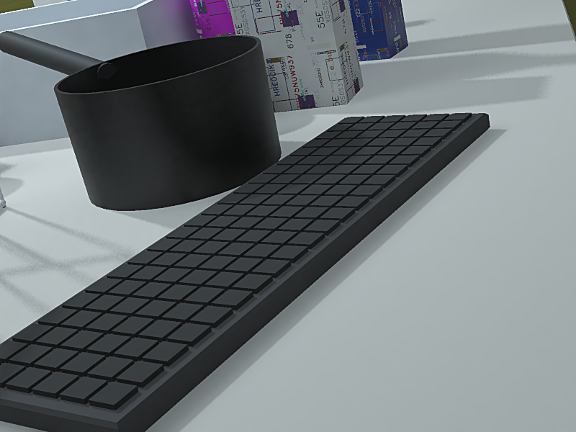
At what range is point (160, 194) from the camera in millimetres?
723

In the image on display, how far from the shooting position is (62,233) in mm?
719

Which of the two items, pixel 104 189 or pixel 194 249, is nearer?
pixel 194 249

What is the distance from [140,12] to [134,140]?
28.7 cm

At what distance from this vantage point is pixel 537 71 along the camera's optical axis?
34.55 inches

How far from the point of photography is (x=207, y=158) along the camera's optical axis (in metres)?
0.719

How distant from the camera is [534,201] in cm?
58.9

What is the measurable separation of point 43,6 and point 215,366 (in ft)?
2.702

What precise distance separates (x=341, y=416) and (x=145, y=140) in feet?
1.161

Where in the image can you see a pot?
[163,119]

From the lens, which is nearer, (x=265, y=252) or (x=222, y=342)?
(x=222, y=342)

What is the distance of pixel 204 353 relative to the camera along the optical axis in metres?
0.462

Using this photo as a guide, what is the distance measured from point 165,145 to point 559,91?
33.8cm

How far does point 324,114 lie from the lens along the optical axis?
0.889 m

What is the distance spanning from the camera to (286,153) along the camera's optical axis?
0.797 m

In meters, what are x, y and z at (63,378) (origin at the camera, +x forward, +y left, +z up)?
(0.458, 0.108, -0.078)

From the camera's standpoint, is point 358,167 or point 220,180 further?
point 220,180

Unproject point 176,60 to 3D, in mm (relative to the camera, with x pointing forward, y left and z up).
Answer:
(852, 99, 138)
